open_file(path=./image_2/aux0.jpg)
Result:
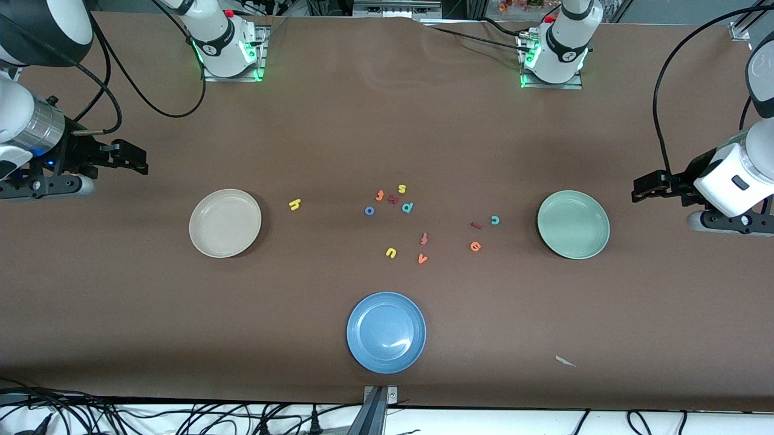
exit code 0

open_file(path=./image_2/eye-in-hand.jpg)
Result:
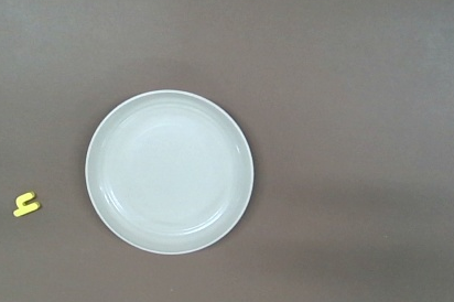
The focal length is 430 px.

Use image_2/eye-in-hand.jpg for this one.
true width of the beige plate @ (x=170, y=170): 19.9 cm
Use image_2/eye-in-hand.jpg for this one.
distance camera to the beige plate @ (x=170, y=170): 52.2 cm
